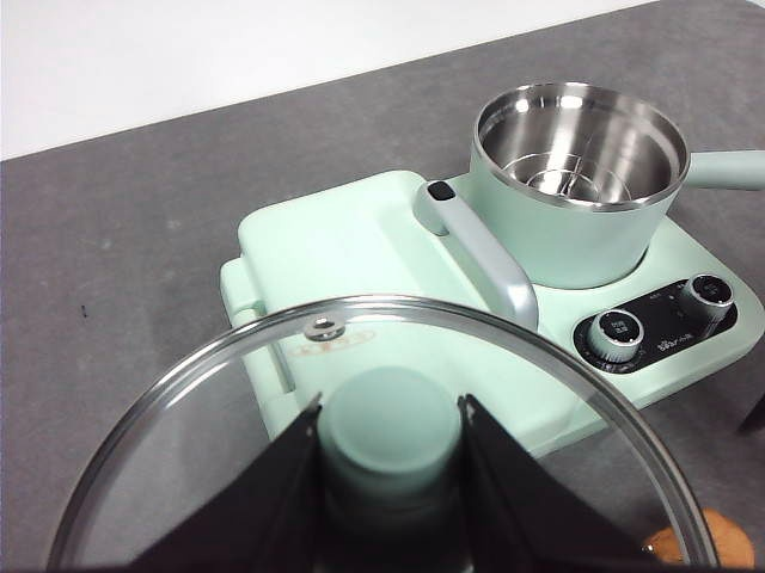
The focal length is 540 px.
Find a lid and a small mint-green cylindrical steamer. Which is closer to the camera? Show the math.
Lid: at (367, 352), depth ≈ 18.4 cm
Small mint-green cylindrical steamer: at (580, 166), depth ≈ 48.2 cm
Compare the depths: 18.4 < 48.2
Closer to the camera: lid
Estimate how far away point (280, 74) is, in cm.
71.2
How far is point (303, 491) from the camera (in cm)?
9.0
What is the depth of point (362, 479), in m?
0.10
